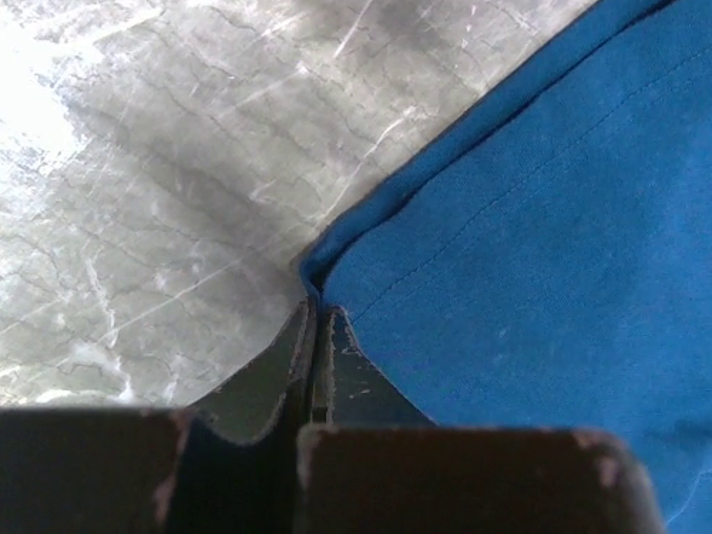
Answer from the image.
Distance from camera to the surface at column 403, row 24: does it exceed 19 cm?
No.

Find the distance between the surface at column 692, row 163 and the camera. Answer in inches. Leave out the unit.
7.0

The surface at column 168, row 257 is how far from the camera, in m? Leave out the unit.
0.144

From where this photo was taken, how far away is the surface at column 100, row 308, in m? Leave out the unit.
0.144

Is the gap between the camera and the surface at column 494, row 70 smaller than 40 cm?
Yes.

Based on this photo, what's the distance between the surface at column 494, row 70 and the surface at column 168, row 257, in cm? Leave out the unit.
10.0

